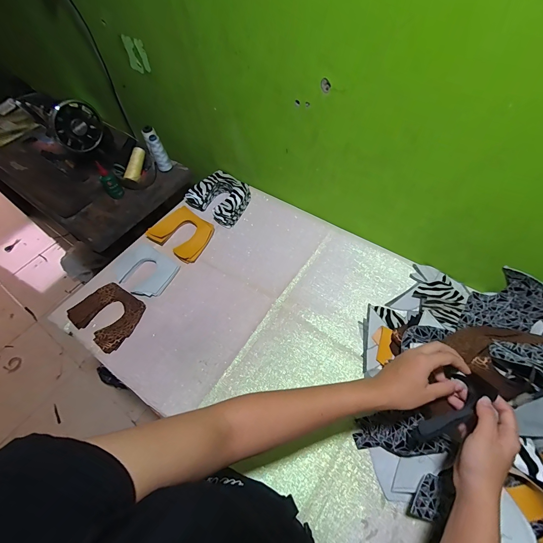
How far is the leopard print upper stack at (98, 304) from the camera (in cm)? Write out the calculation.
Edges: (87, 295), (131, 334)
Actual size ≈ 13.5 cm
Size in the image = √((131 − 87)² + (334 − 295)²) = 59 px
Focal length ≈ 290 px
Distance = focal length × actual size ÷ size in the image = 290 × 13.5 ÷ 59 = 66.4 cm
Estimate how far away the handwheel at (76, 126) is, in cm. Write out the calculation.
Edges: (49, 126), (104, 126)
Actual size ≈ 15.4 cm
Size in the image = 104 − 49 = 55 px
Distance = focal length × actual size ÷ size in the image = 290 × 15.4 ÷ 55 = 81.2 cm
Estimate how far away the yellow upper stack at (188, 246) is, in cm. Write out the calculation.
Edges: (160, 220), (204, 249)
Actual size ≈ 14.2 cm
Size in the image = √((204 − 160)² + (249 − 220)²) = 53 px
Distance = focal length × actual size ÷ size in the image = 290 × 14.2 ÷ 53 = 77.7 cm
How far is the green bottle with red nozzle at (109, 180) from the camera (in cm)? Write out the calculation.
Edges: (97, 161), (118, 199)
Actual size ≈ 12.8 cm
Size in the image = √((118 − 97)² + (199 − 161)²) = 43 px
Distance = focal length × actual size ÷ size in the image = 290 × 12.8 ÷ 43 = 86.3 cm
